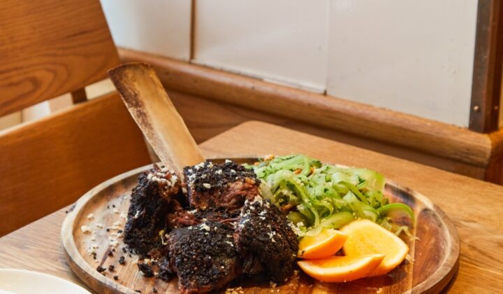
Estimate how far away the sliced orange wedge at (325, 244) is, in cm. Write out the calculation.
Opposite edges: (298, 250), (347, 238)
Physical size ~ 4.3 cm
Size in the image = sqrt((347 - 298)**2 + (250 - 238)**2) = 50 px
Focal length ~ 1080 px
Depth = focal length * physical size / size in the image = 1080 * 4.3 / 50 = 92.9 cm
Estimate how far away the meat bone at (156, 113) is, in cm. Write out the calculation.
Opposite edges: (117, 66), (181, 177)
Physical size ~ 12.7 cm
Size in the image = sqrt((181 - 117)**2 + (177 - 66)**2) = 128 px
Depth = focal length * physical size / size in the image = 1080 * 12.7 / 128 = 107.2 cm
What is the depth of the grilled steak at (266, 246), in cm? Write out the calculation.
Opposite edges: (267, 199), (267, 277)
Physical size ~ 6.6 cm
Size in the image = 277 - 199 = 78 px
Depth = focal length * physical size / size in the image = 1080 * 6.6 / 78 = 91.4 cm
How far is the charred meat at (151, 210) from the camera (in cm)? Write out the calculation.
Opposite edges: (164, 167), (133, 252)
Physical size ~ 8.0 cm
Size in the image = sqrt((164 - 133)**2 + (252 - 167)**2) = 90 px
Depth = focal length * physical size / size in the image = 1080 * 8.0 / 90 = 96.0 cm
